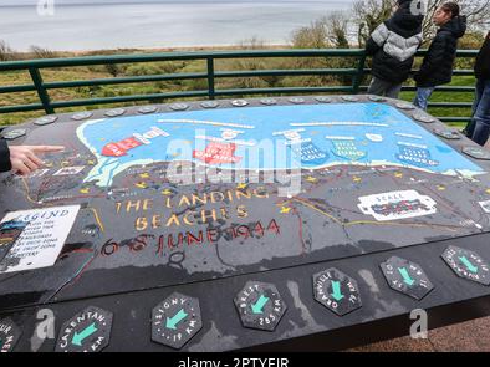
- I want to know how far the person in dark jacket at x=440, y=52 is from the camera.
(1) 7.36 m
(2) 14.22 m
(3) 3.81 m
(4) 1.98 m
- (3)
